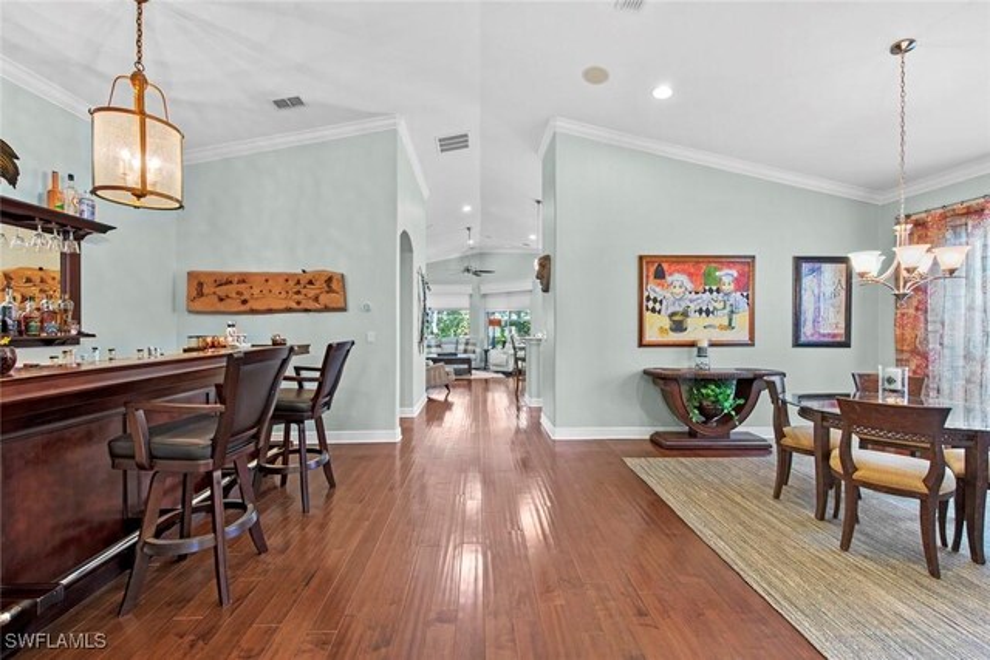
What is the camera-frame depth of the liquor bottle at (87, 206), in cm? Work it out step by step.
Opposite edges: (87, 192), (87, 219)
Actual size parallel to the image plane ≈ 22.0 cm
Size in the image = 219 - 192 = 27 px
Focal length ≈ 470 px
Distance = focal length · actual size / size in the image = 470 · 22.0 / 27 = 383.0 cm
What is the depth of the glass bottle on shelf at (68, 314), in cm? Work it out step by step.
Opposite edges: (66, 293), (72, 335)
Actual size parallel to the image plane ≈ 31.0 cm
Size in the image = √((72 - 66)² + (335 - 293)²) = 42 px
Distance = focal length · actual size / size in the image = 470 · 31.0 / 42 = 346.9 cm
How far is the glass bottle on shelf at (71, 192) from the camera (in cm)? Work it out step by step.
Opposite edges: (71, 173), (71, 214)
Actual size parallel to the image plane ≈ 31.5 cm
Size in the image = 214 - 173 = 41 px
Distance = focal length · actual size / size in the image = 470 · 31.5 / 41 = 361.1 cm
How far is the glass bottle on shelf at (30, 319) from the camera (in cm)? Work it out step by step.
Opposite edges: (31, 296), (30, 336)
Actual size parallel to the image plane ≈ 28.2 cm
Size in the image = √((31 - 30)² + (336 - 296)²) = 40 px
Distance = focal length · actual size / size in the image = 470 · 28.2 / 40 = 331.4 cm
